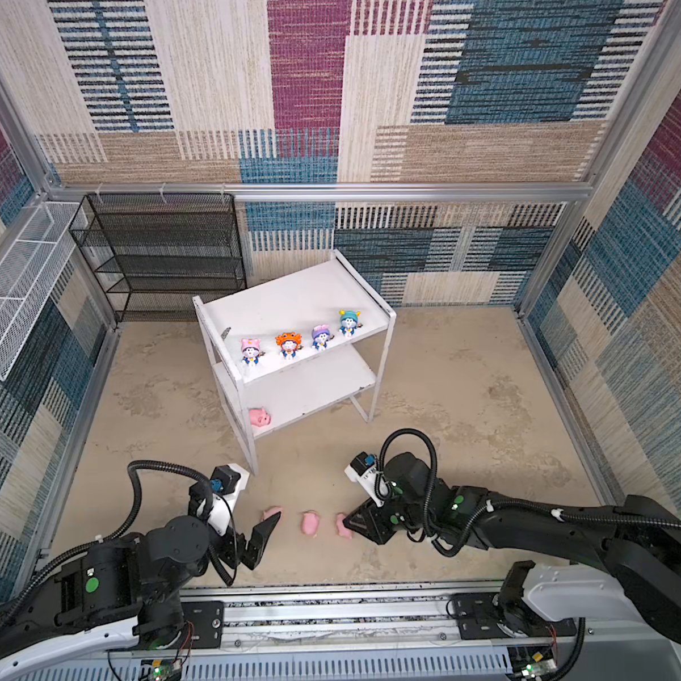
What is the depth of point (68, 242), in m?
0.90
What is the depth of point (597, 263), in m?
0.96
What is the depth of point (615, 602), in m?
0.51
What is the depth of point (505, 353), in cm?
114.1
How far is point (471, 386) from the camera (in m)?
1.07
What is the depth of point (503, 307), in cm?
125.4
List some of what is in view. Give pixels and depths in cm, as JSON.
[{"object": "teal penguin toy", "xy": [349, 320], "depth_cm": 70.1}, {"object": "orange-haired doll figure", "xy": [289, 343], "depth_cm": 67.1}, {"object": "pink-haired doll figure", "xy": [250, 352], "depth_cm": 66.4}, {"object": "purple penguin toy", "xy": [320, 334], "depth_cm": 68.1}, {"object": "black wire mesh shelf", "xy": [151, 255], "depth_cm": 111.9}, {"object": "aluminium base rail", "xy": [394, 618], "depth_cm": 76.6}]
